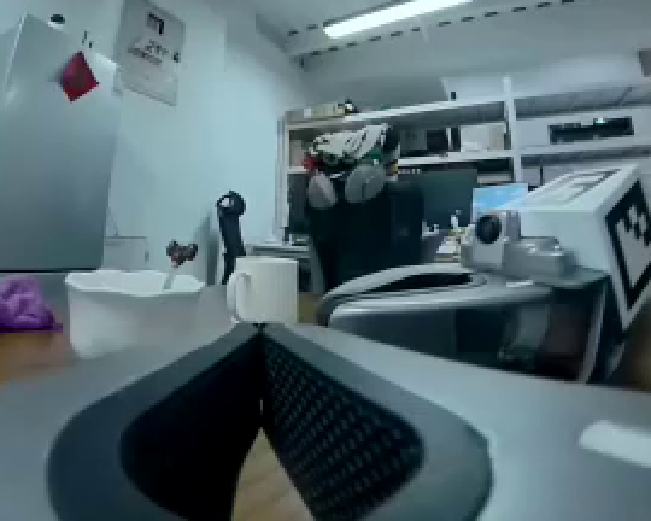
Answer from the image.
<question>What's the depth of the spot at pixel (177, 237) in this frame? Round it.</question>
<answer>6 feet.</answer>
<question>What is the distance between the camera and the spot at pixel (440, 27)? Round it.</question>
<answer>9 feet.</answer>
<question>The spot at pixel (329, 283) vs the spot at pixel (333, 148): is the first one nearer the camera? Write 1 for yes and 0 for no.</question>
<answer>0</answer>
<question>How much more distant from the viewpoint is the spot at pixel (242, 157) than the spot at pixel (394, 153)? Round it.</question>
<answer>4 feet.</answer>
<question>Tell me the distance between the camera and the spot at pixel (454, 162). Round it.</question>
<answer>8 feet.</answer>
